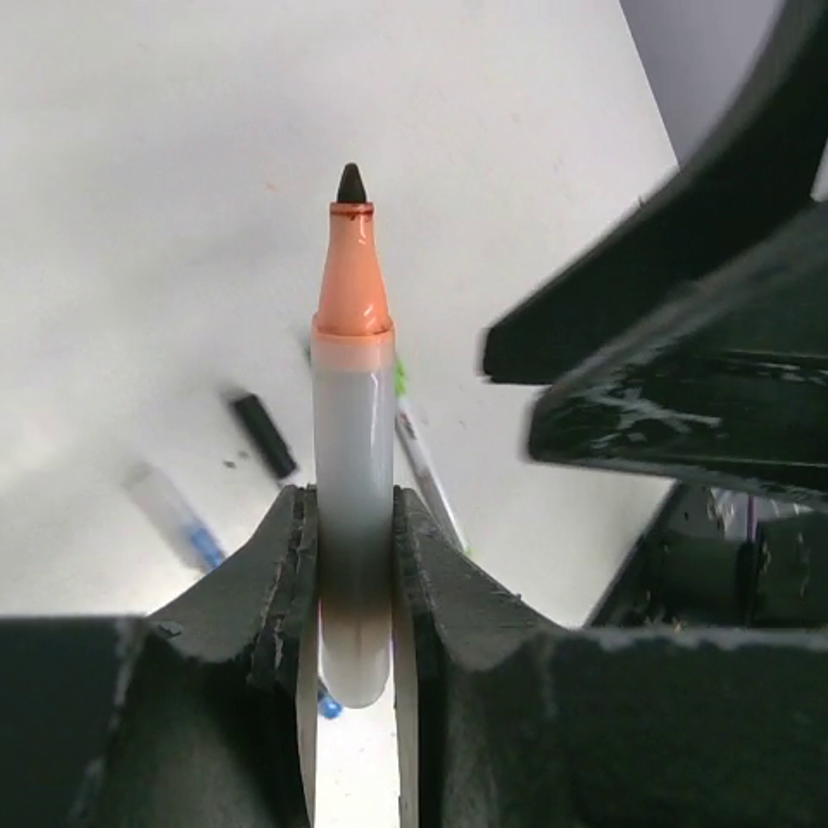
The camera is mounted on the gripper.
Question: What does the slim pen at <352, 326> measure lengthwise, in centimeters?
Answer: 10.1 centimeters

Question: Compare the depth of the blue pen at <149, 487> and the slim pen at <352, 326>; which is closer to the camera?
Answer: the slim pen

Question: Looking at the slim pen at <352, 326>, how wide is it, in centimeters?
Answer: 1.3 centimeters

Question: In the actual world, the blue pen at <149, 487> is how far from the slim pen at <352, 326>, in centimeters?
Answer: 18.7 centimeters

